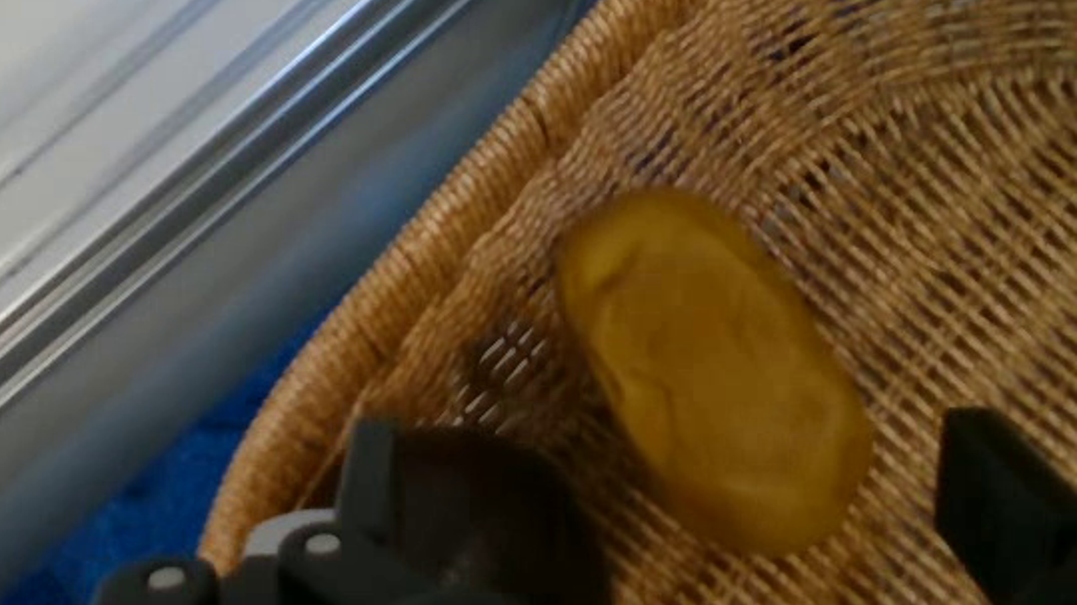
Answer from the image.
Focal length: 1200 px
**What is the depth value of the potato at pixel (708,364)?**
About 27.0 centimetres from the camera.

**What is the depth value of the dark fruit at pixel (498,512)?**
About 26.2 centimetres from the camera.

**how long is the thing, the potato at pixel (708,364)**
Around 9.0 centimetres long.

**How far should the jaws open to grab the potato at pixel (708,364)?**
Probably around 5.0 centimetres.

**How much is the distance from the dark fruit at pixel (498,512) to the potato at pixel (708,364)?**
Around 5.7 centimetres, point to point.

